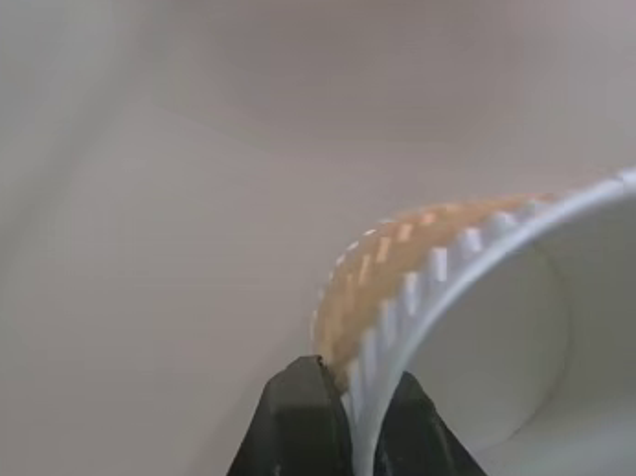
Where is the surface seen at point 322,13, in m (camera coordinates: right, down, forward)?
(0.001, -0.046, 0.155)

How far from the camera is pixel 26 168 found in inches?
5.59

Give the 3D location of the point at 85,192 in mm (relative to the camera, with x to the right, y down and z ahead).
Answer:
(-47, -9, 144)

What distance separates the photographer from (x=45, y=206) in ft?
0.47

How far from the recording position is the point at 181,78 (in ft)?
0.49

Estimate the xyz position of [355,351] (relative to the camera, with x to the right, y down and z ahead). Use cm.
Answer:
(0.4, 1.3, 8.2)

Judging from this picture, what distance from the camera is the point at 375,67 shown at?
157 mm

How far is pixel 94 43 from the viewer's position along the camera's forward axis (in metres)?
0.15

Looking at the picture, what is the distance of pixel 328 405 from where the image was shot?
74 millimetres

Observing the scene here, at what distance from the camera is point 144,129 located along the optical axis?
14.7cm

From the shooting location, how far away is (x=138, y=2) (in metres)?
0.15

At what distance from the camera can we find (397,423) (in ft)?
0.23
